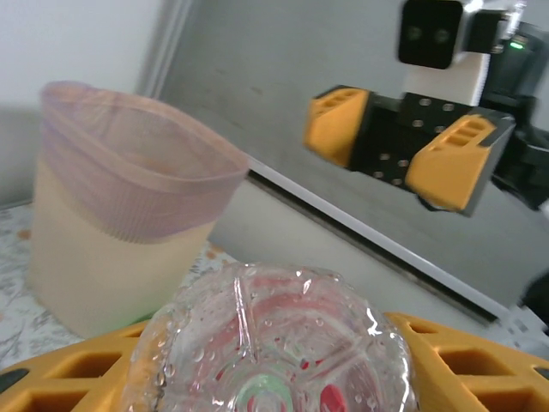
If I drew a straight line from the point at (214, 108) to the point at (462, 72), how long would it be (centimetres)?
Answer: 72.1 cm
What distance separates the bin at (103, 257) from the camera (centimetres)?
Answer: 41.6 cm
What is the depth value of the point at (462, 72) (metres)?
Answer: 0.223 m
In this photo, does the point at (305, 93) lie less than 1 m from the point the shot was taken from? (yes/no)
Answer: yes
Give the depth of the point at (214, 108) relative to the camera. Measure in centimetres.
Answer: 87.1 cm
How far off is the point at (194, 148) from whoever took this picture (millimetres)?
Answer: 592 mm
